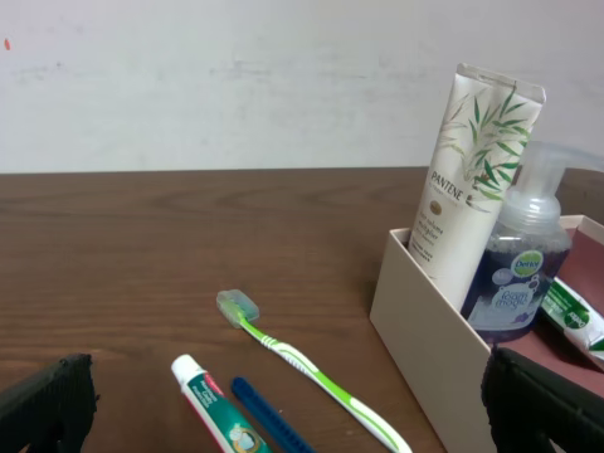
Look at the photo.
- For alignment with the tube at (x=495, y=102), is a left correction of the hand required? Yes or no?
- no
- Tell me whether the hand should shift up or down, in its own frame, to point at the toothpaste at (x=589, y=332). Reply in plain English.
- In the gripper frame, the vertical direction toward the toothpaste at (x=589, y=332) is down.
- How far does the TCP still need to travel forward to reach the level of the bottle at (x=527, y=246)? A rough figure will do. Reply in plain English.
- Counting only the direction the gripper points, the bottle at (x=527, y=246) is ahead of the jaw tips by 0.19 meters.
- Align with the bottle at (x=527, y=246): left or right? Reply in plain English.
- The bottle at (x=527, y=246) is positioned to the gripper's right.
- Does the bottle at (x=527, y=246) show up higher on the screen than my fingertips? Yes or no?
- Yes.
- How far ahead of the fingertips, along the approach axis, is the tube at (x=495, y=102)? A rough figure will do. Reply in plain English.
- Looking down the gripper's axis, the fingertips are behind the tube at (x=495, y=102) by 0.17 meters.
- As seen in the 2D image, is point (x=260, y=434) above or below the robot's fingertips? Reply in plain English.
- In the 2D image, point (x=260, y=434) is below the robot's fingertips.
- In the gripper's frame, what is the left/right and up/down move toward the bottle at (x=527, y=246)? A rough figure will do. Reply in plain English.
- The alignment correction needed for the bottle at (x=527, y=246) in gripper coordinates is 0.18 meters right and 0.07 meters down.
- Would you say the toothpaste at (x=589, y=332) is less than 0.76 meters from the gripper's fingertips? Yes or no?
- yes
